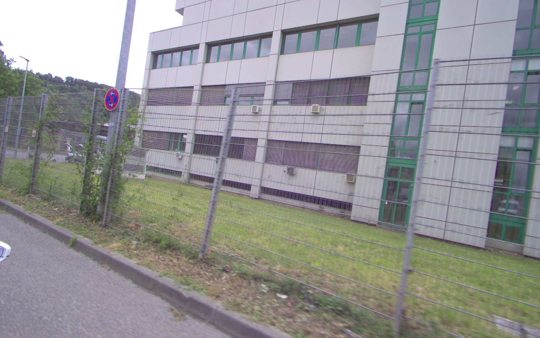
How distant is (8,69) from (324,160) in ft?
189

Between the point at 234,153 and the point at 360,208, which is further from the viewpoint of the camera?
the point at 234,153

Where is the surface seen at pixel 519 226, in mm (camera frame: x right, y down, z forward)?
(11309, 2195, 12628)

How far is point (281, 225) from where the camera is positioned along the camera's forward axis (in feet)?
22.2

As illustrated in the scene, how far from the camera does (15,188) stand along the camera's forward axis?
7.56 m

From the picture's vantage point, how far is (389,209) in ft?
56.1

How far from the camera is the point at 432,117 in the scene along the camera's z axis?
242 cm

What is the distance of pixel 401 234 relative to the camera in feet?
44.4

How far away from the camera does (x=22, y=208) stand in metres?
5.88

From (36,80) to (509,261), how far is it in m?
65.5

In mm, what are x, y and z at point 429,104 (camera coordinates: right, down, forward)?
(1379, -601, 2417)

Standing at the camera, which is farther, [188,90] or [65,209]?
[65,209]

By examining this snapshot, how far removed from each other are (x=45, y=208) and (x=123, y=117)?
288cm

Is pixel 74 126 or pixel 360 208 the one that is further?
pixel 360 208

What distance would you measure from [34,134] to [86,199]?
309 cm

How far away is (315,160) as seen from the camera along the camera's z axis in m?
17.9

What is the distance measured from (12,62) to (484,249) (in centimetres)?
6961

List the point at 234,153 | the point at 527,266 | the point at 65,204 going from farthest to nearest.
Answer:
the point at 234,153 > the point at 527,266 > the point at 65,204

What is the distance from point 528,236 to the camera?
12.2 meters

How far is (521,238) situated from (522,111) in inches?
567

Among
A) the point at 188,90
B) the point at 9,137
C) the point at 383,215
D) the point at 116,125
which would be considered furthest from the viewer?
the point at 383,215

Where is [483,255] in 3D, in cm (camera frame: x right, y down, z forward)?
(759, 273, 993)

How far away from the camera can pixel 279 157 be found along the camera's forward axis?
19.4 m
